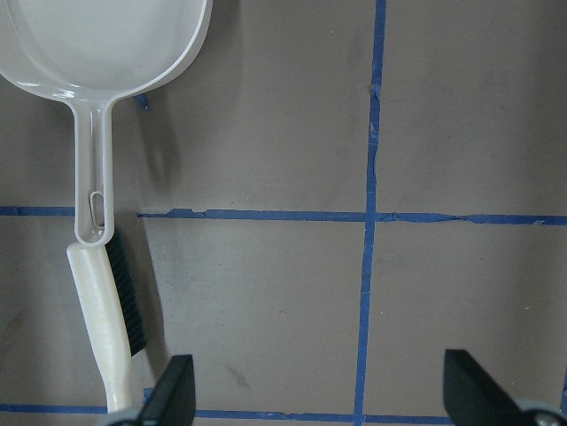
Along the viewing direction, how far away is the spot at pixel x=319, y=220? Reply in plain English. Approximately 441 mm.
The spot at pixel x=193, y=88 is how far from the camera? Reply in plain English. 420 mm or so.
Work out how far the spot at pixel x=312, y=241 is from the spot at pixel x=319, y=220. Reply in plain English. About 25 mm apart.
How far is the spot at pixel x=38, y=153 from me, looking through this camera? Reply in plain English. Estimated at 436 mm.
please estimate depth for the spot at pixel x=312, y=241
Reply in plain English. The camera is 445 mm from the spot at pixel x=312, y=241.
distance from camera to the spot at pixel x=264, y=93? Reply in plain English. The spot at pixel x=264, y=93 sits about 419 mm away.
